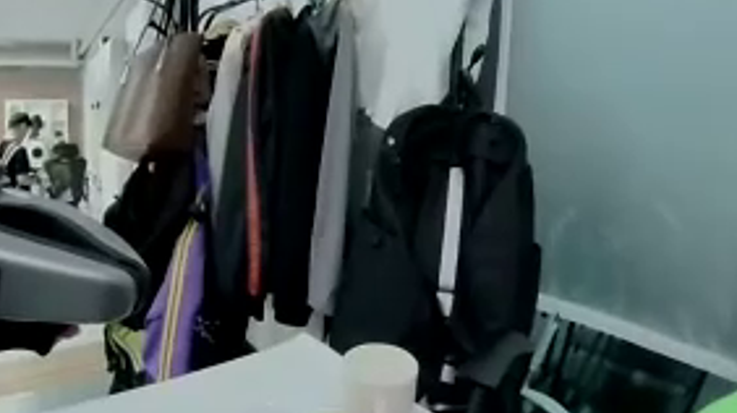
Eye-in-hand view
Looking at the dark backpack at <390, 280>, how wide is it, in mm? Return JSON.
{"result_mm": 307}

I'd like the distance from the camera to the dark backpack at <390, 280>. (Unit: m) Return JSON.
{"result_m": 0.599}

